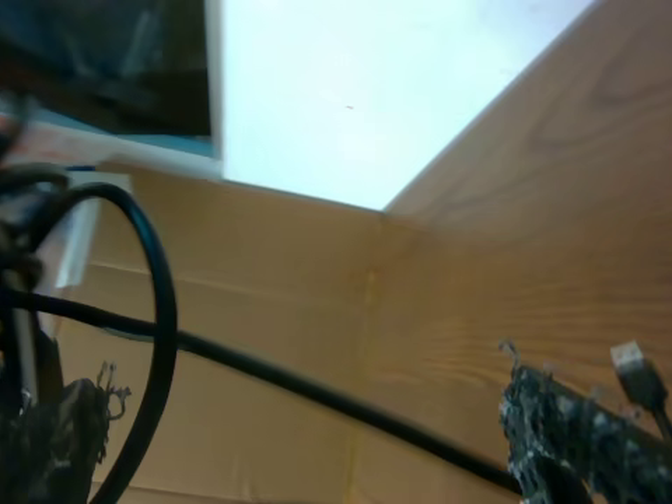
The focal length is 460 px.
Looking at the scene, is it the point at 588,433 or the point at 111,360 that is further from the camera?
the point at 111,360

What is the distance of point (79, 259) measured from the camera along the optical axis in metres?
0.843

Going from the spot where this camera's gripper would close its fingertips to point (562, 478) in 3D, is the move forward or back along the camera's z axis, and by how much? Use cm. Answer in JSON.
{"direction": "back", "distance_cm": 2.5}

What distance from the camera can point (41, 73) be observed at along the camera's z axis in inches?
31.73

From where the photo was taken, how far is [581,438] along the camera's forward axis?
70mm

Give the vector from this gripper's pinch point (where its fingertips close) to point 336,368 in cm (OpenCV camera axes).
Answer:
(0.9, 19.9, 82.0)

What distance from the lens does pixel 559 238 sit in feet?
1.388

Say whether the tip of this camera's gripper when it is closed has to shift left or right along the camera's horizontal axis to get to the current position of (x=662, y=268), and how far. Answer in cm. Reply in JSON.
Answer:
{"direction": "right", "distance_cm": 22.4}

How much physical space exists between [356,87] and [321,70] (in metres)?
0.054

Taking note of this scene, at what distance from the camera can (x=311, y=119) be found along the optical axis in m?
0.704

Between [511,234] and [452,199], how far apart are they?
17.2 centimetres

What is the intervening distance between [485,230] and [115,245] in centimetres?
68.7

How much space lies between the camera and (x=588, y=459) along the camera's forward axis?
0.068 m

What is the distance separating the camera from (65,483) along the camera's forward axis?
77mm

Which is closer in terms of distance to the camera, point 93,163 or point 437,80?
point 437,80

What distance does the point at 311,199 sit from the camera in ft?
3.218

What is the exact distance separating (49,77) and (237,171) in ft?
1.308

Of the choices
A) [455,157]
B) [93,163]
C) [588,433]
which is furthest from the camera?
[93,163]

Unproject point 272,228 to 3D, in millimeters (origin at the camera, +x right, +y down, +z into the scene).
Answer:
(-135, -49, 947)

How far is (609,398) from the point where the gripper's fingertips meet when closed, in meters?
0.324

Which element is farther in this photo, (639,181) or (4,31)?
(4,31)

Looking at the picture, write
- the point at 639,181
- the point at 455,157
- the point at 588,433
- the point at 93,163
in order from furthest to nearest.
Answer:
1. the point at 93,163
2. the point at 455,157
3. the point at 639,181
4. the point at 588,433

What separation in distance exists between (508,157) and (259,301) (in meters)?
0.551

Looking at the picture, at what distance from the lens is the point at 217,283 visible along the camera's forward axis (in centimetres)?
89.6

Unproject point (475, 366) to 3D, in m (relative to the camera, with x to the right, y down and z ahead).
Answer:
(0.152, 0.126, 0.519)

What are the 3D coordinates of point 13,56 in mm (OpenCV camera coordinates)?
(-595, -361, 776)

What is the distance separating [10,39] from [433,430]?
91.8 centimetres
